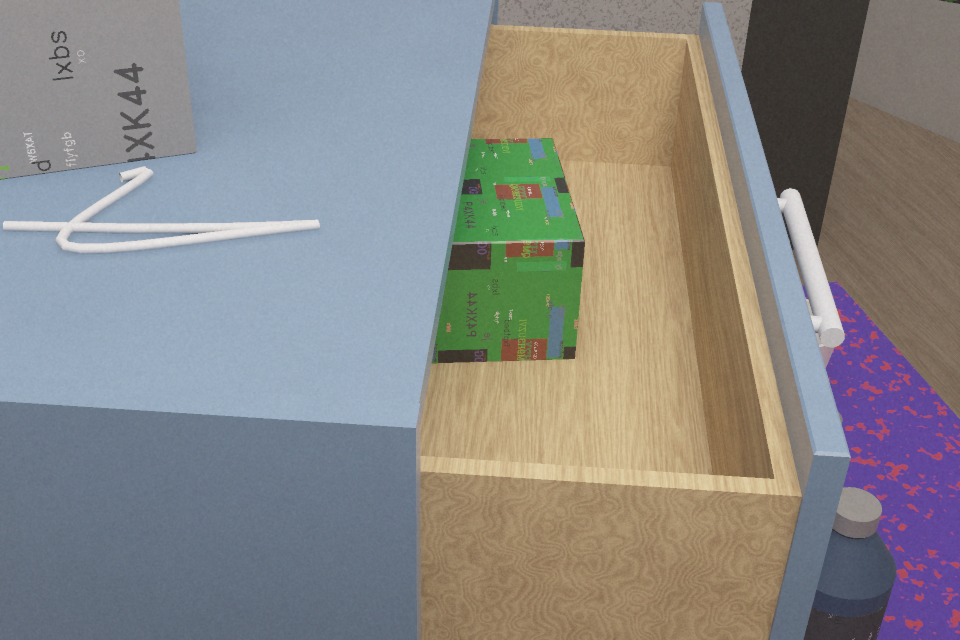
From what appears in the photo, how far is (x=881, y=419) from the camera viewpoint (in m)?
1.019

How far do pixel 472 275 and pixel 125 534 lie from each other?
0.759ft

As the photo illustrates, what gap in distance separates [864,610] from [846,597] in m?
0.017

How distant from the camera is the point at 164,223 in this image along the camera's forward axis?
0.465m

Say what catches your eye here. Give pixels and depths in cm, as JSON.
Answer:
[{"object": "box", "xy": [512, 258], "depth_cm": 57.9}]

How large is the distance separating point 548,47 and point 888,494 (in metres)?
0.452

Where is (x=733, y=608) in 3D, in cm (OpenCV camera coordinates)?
(9.2, 10.5, 43.5)

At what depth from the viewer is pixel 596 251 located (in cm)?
70.8

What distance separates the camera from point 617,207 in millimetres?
753

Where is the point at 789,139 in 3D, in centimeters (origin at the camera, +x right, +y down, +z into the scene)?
(74.3, -43.4, 288.2)

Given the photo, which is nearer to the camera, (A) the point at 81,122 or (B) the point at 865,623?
(A) the point at 81,122

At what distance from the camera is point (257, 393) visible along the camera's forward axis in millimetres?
384

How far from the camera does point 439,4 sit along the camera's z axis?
0.689 meters

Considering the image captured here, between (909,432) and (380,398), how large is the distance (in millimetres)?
738

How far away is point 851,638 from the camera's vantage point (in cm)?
72.8

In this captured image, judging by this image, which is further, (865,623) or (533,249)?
(865,623)

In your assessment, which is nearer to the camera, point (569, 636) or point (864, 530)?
point (569, 636)

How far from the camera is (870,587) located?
0.710 metres
